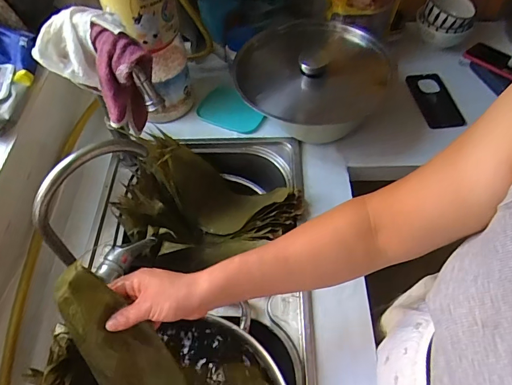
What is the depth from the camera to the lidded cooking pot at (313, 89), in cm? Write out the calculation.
Edge pixels: (230, 71), (394, 71)
Physical size across the view ≈ 34.0 cm
Size in the image = 394 - 230 = 164 px
Focal length ≈ 390 px
Distance = focal length × physical size / size in the image = 390 × 34.0 / 164 = 80.9 cm
